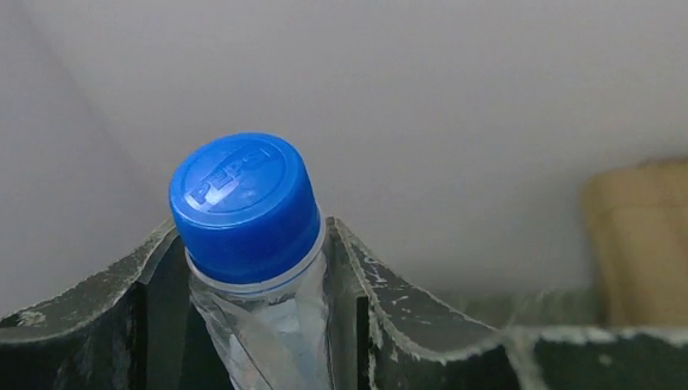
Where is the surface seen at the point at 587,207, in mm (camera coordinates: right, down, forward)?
(257, 12, 579)

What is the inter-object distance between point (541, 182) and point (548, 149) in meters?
0.047

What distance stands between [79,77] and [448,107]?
0.415m

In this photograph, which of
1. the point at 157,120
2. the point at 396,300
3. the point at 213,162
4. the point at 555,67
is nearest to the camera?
the point at 396,300

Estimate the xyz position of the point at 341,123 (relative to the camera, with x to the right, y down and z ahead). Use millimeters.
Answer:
(-4, -80, 571)

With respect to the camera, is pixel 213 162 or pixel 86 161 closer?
pixel 213 162

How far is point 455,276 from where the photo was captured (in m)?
0.731

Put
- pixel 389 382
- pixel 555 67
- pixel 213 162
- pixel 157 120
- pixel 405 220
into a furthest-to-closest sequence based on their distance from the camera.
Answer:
1. pixel 405 220
2. pixel 157 120
3. pixel 555 67
4. pixel 213 162
5. pixel 389 382

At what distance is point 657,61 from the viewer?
1.621 ft

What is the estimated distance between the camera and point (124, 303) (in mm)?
80

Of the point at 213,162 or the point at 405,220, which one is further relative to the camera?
the point at 405,220

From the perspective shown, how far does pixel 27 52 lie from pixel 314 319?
516 mm

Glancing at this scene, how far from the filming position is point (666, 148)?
1.832ft

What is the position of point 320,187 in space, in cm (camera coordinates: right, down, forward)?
(-3.1, -1.0, 64.2)

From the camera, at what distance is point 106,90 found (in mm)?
565

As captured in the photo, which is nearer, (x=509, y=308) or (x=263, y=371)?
(x=263, y=371)

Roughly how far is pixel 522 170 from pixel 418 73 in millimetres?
172

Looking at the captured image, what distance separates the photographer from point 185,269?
0.371ft

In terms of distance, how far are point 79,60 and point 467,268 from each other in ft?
1.809

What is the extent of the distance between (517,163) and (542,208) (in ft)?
0.254

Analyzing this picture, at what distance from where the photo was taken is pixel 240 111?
0.569 meters

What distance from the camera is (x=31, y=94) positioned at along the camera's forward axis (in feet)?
1.597

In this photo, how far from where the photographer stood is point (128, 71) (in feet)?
1.790
